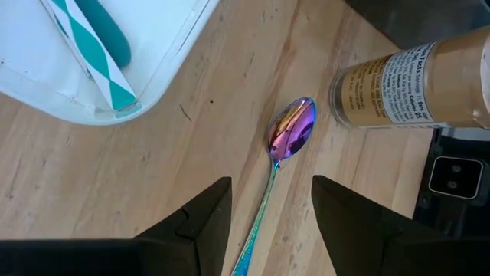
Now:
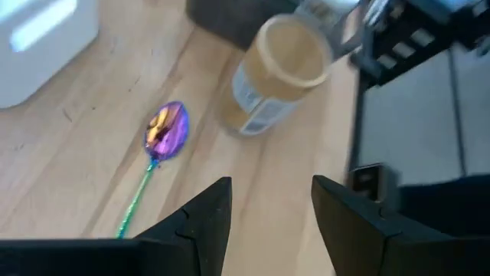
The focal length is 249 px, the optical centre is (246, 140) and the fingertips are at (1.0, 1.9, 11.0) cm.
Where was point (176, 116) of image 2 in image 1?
[303, 114]
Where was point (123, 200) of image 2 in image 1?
[249, 205]
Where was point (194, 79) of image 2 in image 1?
[308, 53]
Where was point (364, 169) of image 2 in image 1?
[456, 159]
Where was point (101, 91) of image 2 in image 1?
[216, 78]
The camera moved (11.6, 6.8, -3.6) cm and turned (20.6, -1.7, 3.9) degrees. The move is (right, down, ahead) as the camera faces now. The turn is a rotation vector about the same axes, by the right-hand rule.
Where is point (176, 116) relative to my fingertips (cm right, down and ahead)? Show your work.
Same point in image 1: (303, 114)
Lens distortion: small
With the camera's turn undone = (303, 114) rotated by (-20.6, 1.7, -3.9) degrees = (314, 201)
Shift in x = 314 - 176 = 138 px
Pixels from centre = 314 - 246 = 68 px
Depth = (focal length * move right - pixels from centre * move ahead) / shift = (249 * 11.6 - 68 * (-3.6)) / 138 = (2888.4 - (-244.8)) / 138 = 3133.2 / 138 = 22.7 cm
Right of the camera = (x - centre x) * depth / focal length = (176 - 246) * 22.7 / 249 = -6.4 cm
Down from the camera = (y - centre y) * depth / focal length = (116 - 140) * 22.7 / 249 = -2.2 cm
Offset = (right, down, depth) - fingertips = (-6.4, -2.2, 22.7) - (1.0, 1.9, 11.0) = (-7.4, -4.1, 11.7) cm
Is that point where the fingertips would close? no
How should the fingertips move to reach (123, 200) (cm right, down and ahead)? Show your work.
Same point in image 1: (249, 205)
Lens distortion: small
With the camera's turn undone = (249, 205) rotated by (-20.6, 1.7, -3.9) degrees = (266, 315)
Shift in x = 266 - 123 = 143 px
Pixels from centre = 266 - 246 = 20 px
Depth = (focal length * move right - pixels from centre * move ahead) / shift = (249 * 11.6 - 20 * (-3.6)) / 143 = (2888.4 - (-72)) / 143 = 2960.4 / 143 = 20.7 cm
Right of the camera ~ -10.4 cm
Down from the camera ~ 5.0 cm
Offset = (right, down, depth) - fingertips = (-10.4, 5.0, 20.7) - (1.0, 1.9, 11.0) = (-11.4, 3.1, 9.7) cm
Is that point where the fingertips would close? no
